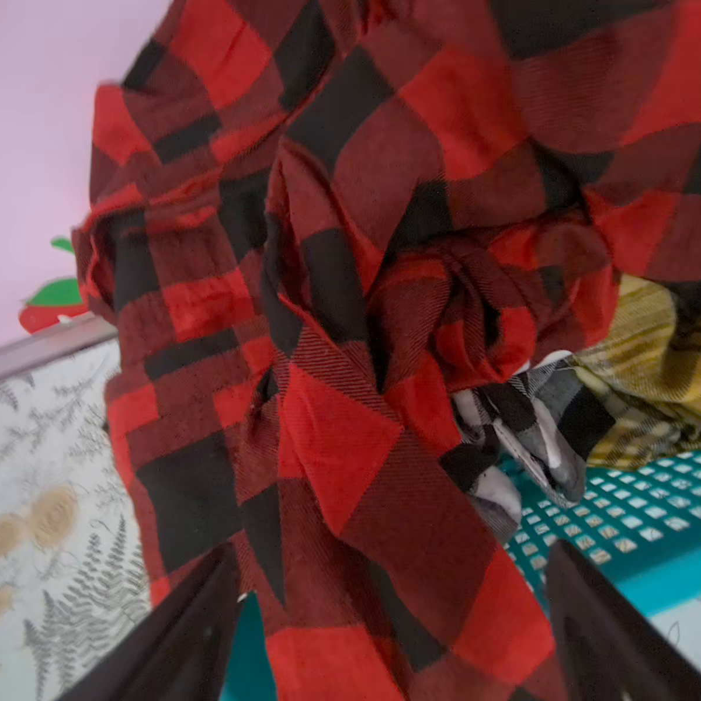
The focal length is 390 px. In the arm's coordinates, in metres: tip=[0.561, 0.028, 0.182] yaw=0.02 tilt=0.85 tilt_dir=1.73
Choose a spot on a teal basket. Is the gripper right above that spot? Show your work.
Teal basket: pixel (686, 524)
Spot straight below the gripper: (398, 558)
Gap right in the image: about 0.102 m
Gap up in the image: about 0.006 m
Image right, in the arm's axes = (cos(yaw), sin(yaw)) = (cos(0.02), sin(0.02)) = (1.000, 0.020)
Image up, in the arm's axes = (-sin(yaw), cos(yaw)) = (-0.020, 1.000)
Move = gap right * image right + gap up * image up = 0.102 * (1.000, 0.020) + 0.006 * (-0.020, 1.000) = (0.102, 0.008) m
New position = tip + move = (0.561, 0.028) + (0.102, 0.008) = (0.663, 0.036) m
Distance to move = sqrt(0.102^2 + 0.008^2) = 0.102 m
Lined up (within 0.02 m)? 0.102 >= 0.02, so no
